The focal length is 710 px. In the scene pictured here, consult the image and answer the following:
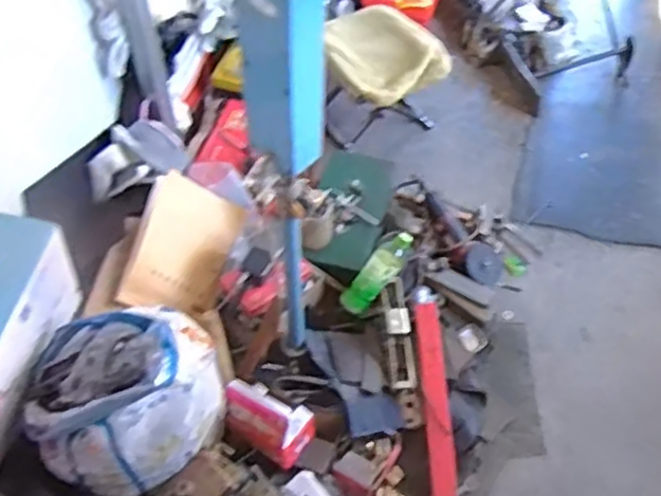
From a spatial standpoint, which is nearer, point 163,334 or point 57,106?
point 163,334

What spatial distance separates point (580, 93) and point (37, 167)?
4.227 ft

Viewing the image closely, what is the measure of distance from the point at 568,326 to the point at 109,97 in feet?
3.33

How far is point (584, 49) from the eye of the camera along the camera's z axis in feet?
6.07

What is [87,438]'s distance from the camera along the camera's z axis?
0.97 meters

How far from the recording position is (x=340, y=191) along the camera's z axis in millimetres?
1448

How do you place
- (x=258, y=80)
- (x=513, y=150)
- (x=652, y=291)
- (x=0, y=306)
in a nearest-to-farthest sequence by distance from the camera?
(x=258, y=80), (x=0, y=306), (x=652, y=291), (x=513, y=150)

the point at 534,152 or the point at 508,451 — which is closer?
the point at 508,451

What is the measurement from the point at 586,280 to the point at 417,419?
1.746ft

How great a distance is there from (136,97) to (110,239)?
0.28 meters

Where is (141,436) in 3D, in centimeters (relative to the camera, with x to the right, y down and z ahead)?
(-24.9, 24.9, 98.1)

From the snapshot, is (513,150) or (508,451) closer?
(508,451)

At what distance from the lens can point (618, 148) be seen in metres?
1.72

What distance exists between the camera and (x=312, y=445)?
4.107 feet

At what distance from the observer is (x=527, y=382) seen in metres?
1.41

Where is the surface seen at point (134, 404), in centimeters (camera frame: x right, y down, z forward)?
(-25.1, 20.2, 95.6)

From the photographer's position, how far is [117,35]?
1.25 meters

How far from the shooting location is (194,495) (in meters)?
1.06

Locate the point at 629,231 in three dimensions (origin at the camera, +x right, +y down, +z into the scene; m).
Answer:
(0.703, -0.039, 1.610)

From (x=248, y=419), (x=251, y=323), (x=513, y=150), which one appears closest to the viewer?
(x=248, y=419)

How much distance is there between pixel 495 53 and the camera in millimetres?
1830

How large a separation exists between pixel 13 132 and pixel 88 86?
0.491 ft

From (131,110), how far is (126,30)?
0.525 feet
